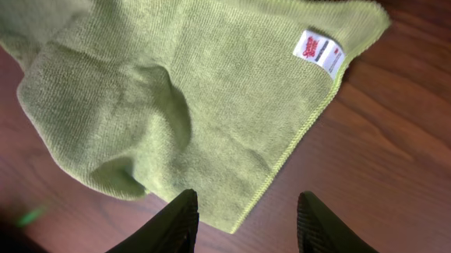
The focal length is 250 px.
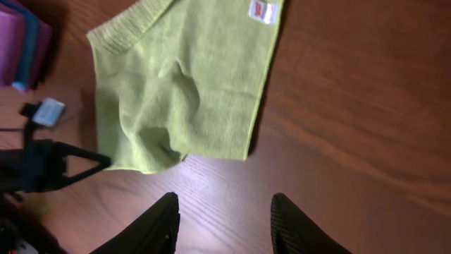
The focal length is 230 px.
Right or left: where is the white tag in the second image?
left

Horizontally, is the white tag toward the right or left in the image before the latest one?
right

